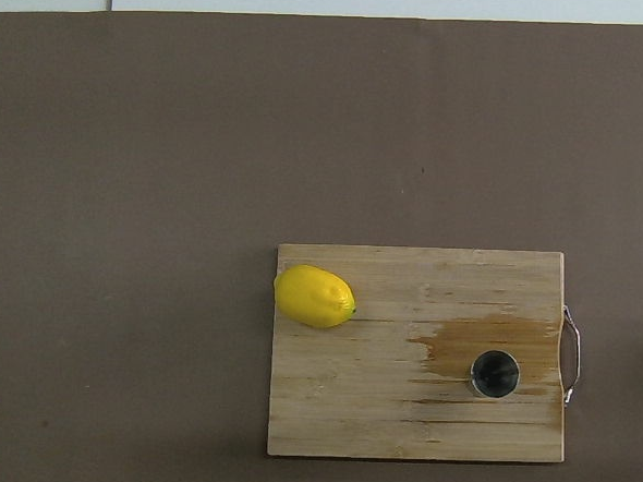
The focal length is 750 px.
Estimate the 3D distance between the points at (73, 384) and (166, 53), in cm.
41.7
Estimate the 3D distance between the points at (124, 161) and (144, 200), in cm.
5.1
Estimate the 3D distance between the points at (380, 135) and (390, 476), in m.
0.41
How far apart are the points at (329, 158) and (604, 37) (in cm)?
37.4
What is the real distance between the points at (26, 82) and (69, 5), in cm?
11.0
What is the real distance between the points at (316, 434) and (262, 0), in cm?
54.1
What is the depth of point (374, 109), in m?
0.92
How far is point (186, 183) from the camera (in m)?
0.90
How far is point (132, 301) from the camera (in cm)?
87.7
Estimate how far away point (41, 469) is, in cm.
84.5
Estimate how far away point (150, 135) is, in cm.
90.1
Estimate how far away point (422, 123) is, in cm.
91.3
